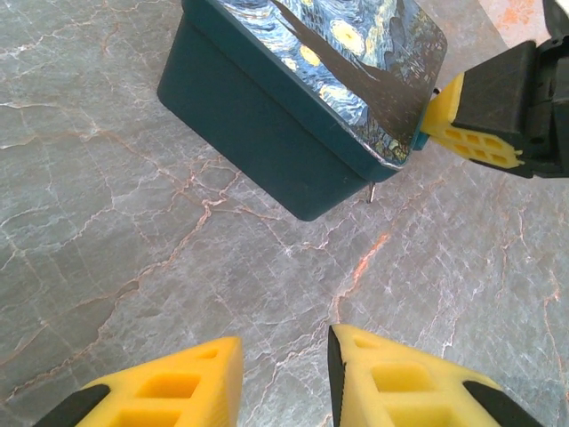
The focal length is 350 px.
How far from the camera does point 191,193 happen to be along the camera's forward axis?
187mm

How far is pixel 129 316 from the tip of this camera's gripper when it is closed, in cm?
8.7

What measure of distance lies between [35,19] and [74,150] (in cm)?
7.9

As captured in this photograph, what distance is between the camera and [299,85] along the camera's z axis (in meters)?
0.148

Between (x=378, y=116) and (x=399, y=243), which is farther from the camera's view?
(x=399, y=243)

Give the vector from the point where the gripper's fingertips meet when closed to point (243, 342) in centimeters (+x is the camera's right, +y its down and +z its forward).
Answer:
(-1.9, 2.8, 7.6)

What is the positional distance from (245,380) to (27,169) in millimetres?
136

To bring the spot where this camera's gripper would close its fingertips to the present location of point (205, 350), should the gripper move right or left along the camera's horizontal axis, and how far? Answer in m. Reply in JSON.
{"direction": "left", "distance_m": 0.018}

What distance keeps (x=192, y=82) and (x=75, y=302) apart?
116 mm

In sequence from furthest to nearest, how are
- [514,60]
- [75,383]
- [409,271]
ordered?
[409,271]
[514,60]
[75,383]

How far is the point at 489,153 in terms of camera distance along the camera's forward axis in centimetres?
20.6

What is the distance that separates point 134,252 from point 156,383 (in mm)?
101

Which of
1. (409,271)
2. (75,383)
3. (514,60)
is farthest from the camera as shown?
(409,271)

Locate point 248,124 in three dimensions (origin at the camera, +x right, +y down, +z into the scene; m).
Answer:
(-0.016, -0.046, 0.180)

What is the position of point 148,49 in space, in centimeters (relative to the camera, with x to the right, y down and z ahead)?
(-8.0, -10.0, 21.0)

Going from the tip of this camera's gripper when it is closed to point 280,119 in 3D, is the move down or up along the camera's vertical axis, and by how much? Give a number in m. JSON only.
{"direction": "up", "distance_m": 0.080}

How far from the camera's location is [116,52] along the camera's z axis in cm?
19.8

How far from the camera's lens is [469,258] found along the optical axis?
295mm

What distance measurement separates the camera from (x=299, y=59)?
0.507ft

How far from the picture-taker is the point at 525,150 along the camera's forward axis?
0.184 meters

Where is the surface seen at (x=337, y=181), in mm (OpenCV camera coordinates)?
(29, -17, 180)

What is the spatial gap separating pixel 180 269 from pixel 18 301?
6.4cm

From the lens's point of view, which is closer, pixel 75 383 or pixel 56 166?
pixel 75 383

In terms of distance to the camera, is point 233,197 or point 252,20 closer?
point 252,20

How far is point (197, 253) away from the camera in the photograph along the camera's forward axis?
0.176 m

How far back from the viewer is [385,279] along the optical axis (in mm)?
235

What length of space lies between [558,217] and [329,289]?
0.384 metres
